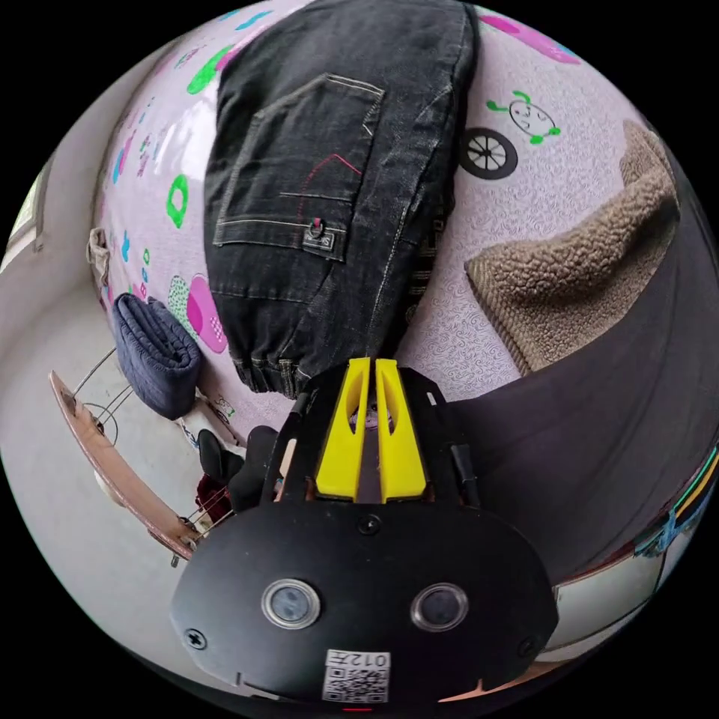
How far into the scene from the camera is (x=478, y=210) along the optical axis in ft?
0.368

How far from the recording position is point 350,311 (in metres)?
0.155

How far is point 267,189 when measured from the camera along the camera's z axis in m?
0.122

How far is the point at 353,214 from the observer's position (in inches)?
4.71

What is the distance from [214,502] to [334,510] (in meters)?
0.855

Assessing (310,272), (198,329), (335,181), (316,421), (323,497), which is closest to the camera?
(323,497)

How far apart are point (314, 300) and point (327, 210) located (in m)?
0.069

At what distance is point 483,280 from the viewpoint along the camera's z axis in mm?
125

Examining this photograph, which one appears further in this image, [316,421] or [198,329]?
[198,329]

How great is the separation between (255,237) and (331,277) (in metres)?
0.077

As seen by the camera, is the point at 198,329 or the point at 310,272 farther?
the point at 198,329

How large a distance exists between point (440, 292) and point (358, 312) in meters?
0.066

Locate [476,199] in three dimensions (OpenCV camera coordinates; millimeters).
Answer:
(79, -116, 108)

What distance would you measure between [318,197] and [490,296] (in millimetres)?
140

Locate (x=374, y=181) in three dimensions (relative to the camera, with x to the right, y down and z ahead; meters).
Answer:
(0.006, -0.118, 0.105)

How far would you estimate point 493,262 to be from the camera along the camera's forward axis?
0.115 metres

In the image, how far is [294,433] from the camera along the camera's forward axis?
80 millimetres

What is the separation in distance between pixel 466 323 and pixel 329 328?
4.41 inches

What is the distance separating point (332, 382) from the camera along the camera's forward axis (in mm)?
104

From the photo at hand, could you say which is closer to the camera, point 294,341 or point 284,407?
point 294,341

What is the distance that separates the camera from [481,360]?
0.552 feet

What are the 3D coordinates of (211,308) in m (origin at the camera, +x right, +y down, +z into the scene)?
(-0.207, -0.076, 0.236)

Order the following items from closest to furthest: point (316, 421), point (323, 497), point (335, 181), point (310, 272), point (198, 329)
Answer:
point (323, 497) < point (316, 421) < point (335, 181) < point (310, 272) < point (198, 329)
